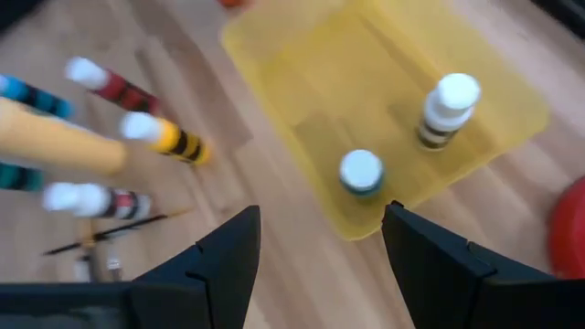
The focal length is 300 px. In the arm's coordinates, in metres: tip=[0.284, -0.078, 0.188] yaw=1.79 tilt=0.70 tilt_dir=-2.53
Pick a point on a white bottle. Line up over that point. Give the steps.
White bottle: pixel (452, 100)
Where the gripper would land: (365, 234)
Gap right in the picture ≈ 0.067 m
Gap up in the picture ≈ 0.086 m
Picture right, in the arm's axes = (cos(yaw), sin(yaw)) = (cos(1.79), sin(1.79)) = (-0.217, 0.976)
Picture up, in the arm's axes = (-sin(yaw), cos(yaw)) = (-0.976, -0.217)
Move = gap right × picture right + gap up × picture up = 0.067 × (-0.217, 0.976) + 0.086 × (-0.976, -0.217) = (-0.098, 0.047) m
Target = tip + move = (0.284, -0.078) + (-0.098, 0.047) = (0.186, -0.031) m
Length of the move = √((-0.098)² + 0.047²) = 0.109 m
Lined up before the move (within 0.02 m)? 0.109 ≥ 0.02, so no
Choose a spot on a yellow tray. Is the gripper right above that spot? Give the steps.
Yellow tray: pixel (342, 60)
Where the gripper would land: (365, 234)
Gap right in the picture ≈ -0.020 m
Gap up in the picture ≈ 0.198 m
Picture right, in the arm's axes = (cos(yaw), sin(yaw)) = (cos(1.79), sin(1.79)) = (-0.217, 0.976)
Picture up, in the arm's axes = (-sin(yaw), cos(yaw)) = (-0.976, -0.217)
Move = gap right × picture right + gap up × picture up = -0.020 × (-0.217, 0.976) + 0.198 × (-0.976, -0.217) = (-0.189, -0.062) m
Target = tip + move = (0.284, -0.078) + (-0.189, -0.062) = (0.095, -0.140) m
Length of the move = √((-0.189)² + (-0.062)²) = 0.199 m
Lined up (within 0.02 m)? 0.199 ≥ 0.02, so no
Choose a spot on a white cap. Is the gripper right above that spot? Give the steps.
White cap: pixel (84, 72)
Where the gripper would land: (365, 234)
Gap right in the picture ≈ -0.271 m
Gap up in the picture ≈ 0.163 m
Picture right, in the arm's axes = (cos(yaw), sin(yaw)) = (cos(1.79), sin(1.79)) = (-0.217, 0.976)
Picture up, in the arm's axes = (-sin(yaw), cos(yaw)) = (-0.976, -0.217)
Move = gap right × picture right + gap up × picture up = -0.271 × (-0.217, 0.976) + 0.163 × (-0.976, -0.217) = (-0.100, -0.300) m
Target = tip + move = (0.284, -0.078) + (-0.100, -0.300) = (0.184, -0.378) m
Length of the move = √((-0.100)² + (-0.300)²) = 0.316 m
Lined up (within 0.02 m)? 0.316 ≥ 0.02, so no
